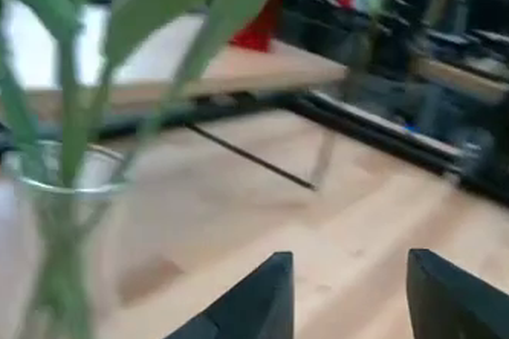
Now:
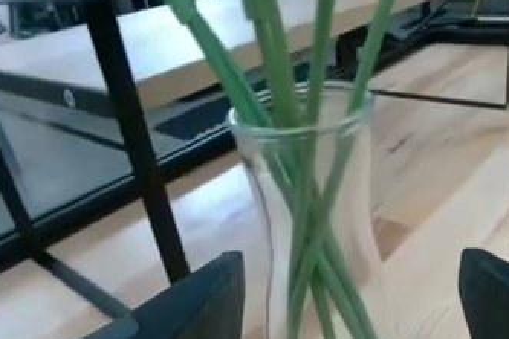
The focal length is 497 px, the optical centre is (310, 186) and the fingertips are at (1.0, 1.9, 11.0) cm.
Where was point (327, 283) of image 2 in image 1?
[63, 311]
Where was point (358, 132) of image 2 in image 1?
[112, 201]
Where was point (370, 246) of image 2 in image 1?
[109, 290]
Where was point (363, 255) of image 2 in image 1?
[101, 296]
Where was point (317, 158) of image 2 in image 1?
[79, 208]
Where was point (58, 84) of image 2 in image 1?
out of view
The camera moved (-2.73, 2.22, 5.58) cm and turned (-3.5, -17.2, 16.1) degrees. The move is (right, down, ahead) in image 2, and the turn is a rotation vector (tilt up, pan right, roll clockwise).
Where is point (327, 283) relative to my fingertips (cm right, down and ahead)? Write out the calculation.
Match in image 1: (63, 311)
Lens distortion: small
With the camera's turn undone = (63, 311) rotated by (3.5, 17.2, -16.1) degrees = (264, 308)
Parallax in x = 264 - 327 = -63 px
Pixels from centre = 264 - 310 = -46 px
Depth = (focal length * move right - pixels from centre * move ahead) / parallax = (497 * (-2.73) - (-46) * 5.58) / (-63) = (-1356.81 - (-256.68)) / (-63) = -1100.13 / (-63) = 17.5 cm
Right of the camera = (x - centre x) * depth / focal length = (327 - 310) * 17.5 / 497 = 0.6 cm
Down from the camera = (y - centre y) * depth / focal length = (283 - 186) * 17.5 / 497 = 3.4 cm
Offset = (right, down, depth) - fingertips = (0.6, 3.4, 17.5) - (1.0, 1.9, 11.0) = (-0.4, 1.5, 6.5) cm
Is that point where the fingertips would close? no
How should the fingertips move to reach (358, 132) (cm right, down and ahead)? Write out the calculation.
Match in image 1: (112, 201)
Lens distortion: small
With the camera's turn undone = (112, 201) rotated by (3.5, 17.2, -16.1) degrees = (276, 201)
Parallax in x = 276 - 358 = -82 px
Pixels from centre = 276 - 310 = -34 px
Depth = (focal length * move right - pixels from centre * move ahead) / parallax = (497 * (-2.73) - (-34) * 5.58) / (-82) = (-1356.81 - (-189.72)) / (-82) = -1167.09 / (-82) = 14.2 cm
Right of the camera = (x - centre x) * depth / focal length = (358 - 310) * 14.2 / 497 = 1.4 cm
Down from the camera = (y - centre y) * depth / focal length = (132 - 186) * 14.2 / 497 = -1.5 cm
Offset = (right, down, depth) - fingertips = (1.4, -1.5, 14.2) - (1.0, 1.9, 11.0) = (0.4, -3.4, 3.2) cm
Is that point where the fingertips would close? no
